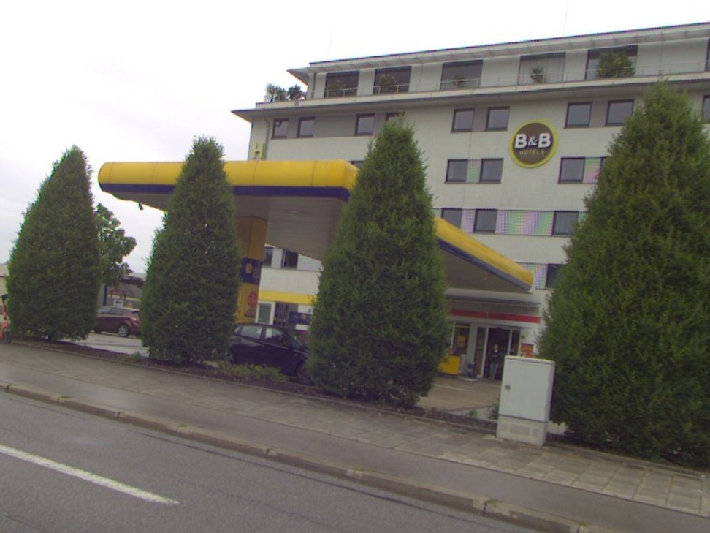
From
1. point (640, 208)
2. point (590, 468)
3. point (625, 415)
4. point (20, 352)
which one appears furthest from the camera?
point (20, 352)

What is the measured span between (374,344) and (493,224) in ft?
104

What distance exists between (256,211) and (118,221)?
21458 millimetres

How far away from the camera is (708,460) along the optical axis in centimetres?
1195

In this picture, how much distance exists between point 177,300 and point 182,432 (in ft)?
24.9

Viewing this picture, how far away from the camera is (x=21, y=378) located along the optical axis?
12.4m

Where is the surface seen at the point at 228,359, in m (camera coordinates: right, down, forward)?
(-3.14, 2.20, 17.49)

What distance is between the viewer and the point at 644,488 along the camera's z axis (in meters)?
9.88

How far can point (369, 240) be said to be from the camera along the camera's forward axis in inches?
589

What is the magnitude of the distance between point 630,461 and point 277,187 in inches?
429

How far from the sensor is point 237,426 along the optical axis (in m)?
10.4

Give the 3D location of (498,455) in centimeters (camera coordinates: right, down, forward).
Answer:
(208, 268, 1077)

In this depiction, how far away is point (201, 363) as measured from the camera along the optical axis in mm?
16986

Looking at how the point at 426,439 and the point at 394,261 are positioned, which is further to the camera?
the point at 394,261

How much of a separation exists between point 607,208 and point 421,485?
7.05 meters

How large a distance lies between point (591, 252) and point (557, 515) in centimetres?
640

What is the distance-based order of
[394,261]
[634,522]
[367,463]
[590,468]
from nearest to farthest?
1. [634,522]
2. [367,463]
3. [590,468]
4. [394,261]

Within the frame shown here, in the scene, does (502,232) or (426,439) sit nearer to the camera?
(426,439)

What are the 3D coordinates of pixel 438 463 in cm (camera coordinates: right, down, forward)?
(110, 255, 974)

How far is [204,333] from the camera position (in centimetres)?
1676

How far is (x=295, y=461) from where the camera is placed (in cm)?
893

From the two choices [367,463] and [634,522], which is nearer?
[634,522]

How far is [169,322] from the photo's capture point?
1657 cm
